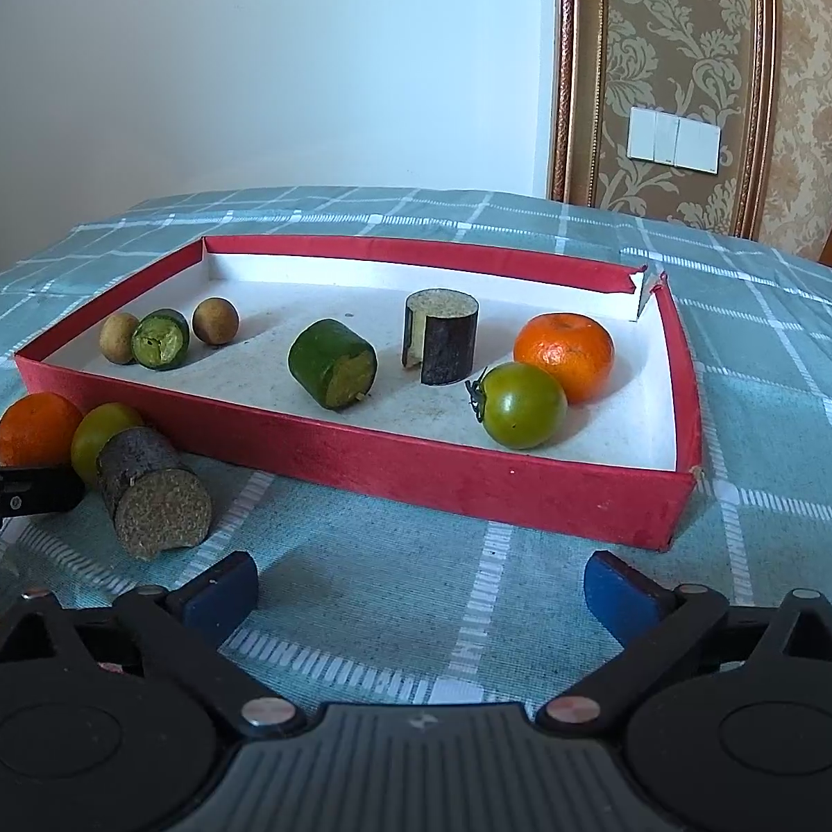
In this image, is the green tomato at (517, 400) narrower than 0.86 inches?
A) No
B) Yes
A
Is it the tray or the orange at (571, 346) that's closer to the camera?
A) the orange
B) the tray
B
